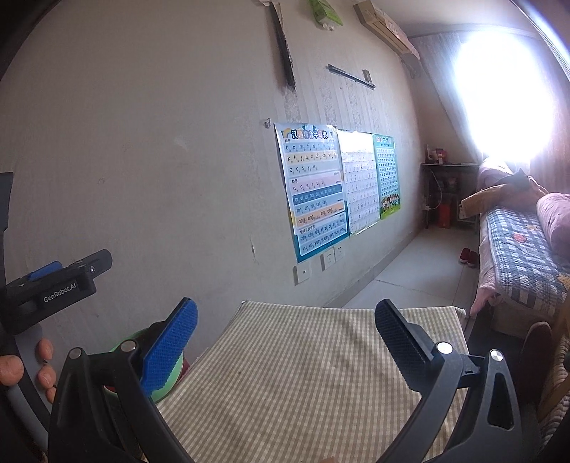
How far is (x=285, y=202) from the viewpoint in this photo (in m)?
0.860

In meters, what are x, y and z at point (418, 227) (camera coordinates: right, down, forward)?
(1.437, -0.131, 2.046)

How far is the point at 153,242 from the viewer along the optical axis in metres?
0.562

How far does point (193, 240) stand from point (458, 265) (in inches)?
69.32

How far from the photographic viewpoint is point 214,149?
2.103 ft

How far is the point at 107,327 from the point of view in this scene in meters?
0.472

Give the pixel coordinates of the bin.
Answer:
(167,378)

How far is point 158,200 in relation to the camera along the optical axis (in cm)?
55.6

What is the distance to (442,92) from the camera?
1650 mm

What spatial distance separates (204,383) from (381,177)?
4.844 ft

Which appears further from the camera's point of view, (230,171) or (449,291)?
(449,291)

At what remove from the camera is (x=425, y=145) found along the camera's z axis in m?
2.083

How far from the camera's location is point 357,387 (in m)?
0.288

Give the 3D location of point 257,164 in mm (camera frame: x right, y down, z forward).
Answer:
(-101, -273, 751)

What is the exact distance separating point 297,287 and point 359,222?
0.559m

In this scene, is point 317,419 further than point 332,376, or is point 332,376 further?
point 332,376

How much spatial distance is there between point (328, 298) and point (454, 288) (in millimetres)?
858

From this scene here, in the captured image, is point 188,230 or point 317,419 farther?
point 188,230
